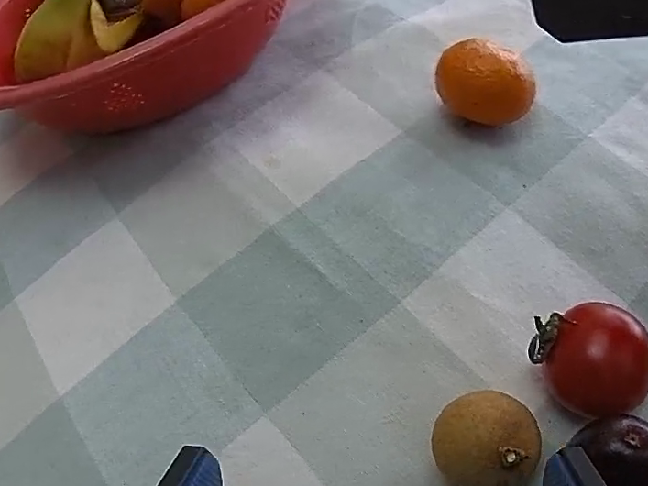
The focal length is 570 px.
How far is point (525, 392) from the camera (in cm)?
15.7
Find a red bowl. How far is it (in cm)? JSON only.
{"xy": [160, 76], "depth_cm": 18.8}
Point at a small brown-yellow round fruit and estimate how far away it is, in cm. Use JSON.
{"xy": [487, 436], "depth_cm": 13.0}
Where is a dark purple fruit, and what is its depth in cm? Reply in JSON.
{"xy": [624, 445], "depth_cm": 12.3}
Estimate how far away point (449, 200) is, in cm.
19.3
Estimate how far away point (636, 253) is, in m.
0.177
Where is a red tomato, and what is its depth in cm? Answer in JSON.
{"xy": [598, 354], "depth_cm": 13.5}
